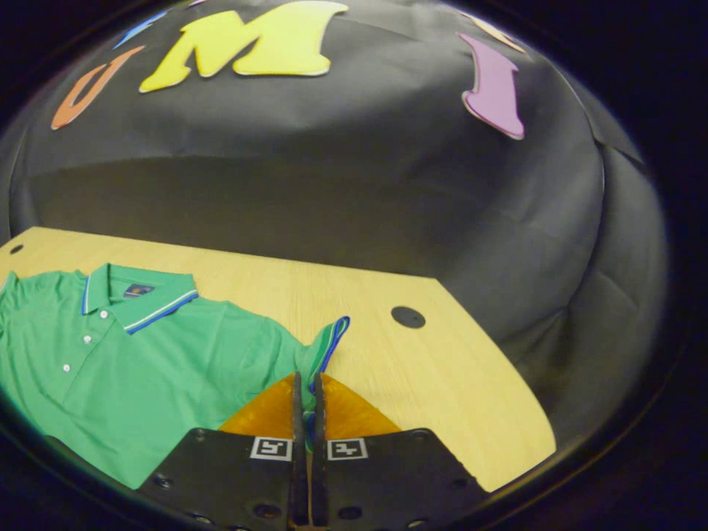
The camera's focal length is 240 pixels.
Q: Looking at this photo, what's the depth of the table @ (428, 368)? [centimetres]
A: 24cm
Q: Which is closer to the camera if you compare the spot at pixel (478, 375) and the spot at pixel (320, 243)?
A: the spot at pixel (478, 375)
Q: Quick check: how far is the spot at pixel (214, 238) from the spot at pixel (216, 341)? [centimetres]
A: 23cm
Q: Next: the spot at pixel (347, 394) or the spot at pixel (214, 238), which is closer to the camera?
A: the spot at pixel (347, 394)
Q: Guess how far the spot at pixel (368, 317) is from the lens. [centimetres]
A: 30cm
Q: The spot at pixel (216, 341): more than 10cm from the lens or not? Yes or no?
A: yes
